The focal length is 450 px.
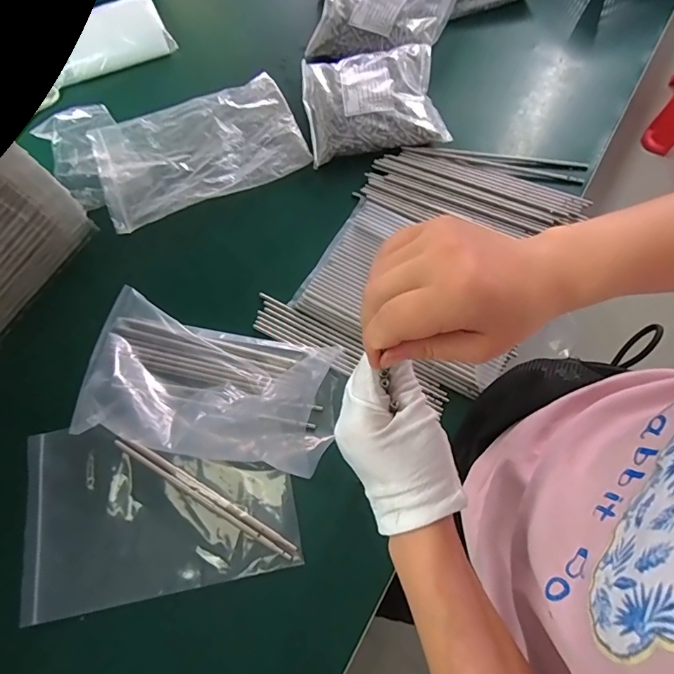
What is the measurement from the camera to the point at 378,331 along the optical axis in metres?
0.228

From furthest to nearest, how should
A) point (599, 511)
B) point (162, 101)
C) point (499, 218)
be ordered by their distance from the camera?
point (162, 101), point (499, 218), point (599, 511)

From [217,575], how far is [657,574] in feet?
1.334

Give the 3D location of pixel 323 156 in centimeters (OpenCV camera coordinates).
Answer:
(-1.9, -25.1, 62.7)

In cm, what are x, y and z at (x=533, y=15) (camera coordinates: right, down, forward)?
(31.2, -51.1, 71.4)

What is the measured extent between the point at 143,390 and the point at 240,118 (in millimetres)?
425

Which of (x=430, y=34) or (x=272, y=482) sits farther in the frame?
(x=430, y=34)

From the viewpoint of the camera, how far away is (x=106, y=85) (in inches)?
28.04

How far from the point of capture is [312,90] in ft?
2.154

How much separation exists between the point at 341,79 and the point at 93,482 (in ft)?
2.020

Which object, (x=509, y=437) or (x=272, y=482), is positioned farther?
(x=272, y=482)

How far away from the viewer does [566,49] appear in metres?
0.693

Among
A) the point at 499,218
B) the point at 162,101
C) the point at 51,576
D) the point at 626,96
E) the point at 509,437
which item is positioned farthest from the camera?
the point at 162,101

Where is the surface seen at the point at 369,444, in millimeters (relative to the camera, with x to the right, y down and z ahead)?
(19, 64, 266)

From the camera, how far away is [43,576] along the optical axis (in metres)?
0.475

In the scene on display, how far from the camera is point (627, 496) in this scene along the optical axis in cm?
25.3

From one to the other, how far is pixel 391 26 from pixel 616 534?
712 millimetres

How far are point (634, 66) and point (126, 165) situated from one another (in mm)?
769

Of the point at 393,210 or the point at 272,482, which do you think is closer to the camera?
the point at 272,482

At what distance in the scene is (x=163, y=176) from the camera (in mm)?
636

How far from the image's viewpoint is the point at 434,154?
2.034ft

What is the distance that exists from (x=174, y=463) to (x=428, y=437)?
34.5 centimetres

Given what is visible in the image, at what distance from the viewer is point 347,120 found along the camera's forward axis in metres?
0.616
